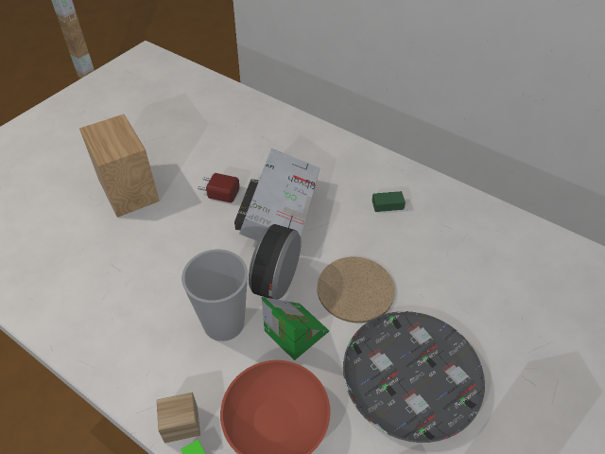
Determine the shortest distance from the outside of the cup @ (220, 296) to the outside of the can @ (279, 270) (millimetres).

10

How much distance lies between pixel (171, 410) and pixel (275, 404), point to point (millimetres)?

107

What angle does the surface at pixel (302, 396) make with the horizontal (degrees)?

31

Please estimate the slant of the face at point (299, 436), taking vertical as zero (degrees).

62

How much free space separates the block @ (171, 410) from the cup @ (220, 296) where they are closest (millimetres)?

74

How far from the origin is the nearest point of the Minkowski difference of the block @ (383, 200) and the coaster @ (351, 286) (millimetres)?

84

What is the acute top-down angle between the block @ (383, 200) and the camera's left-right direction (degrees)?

7

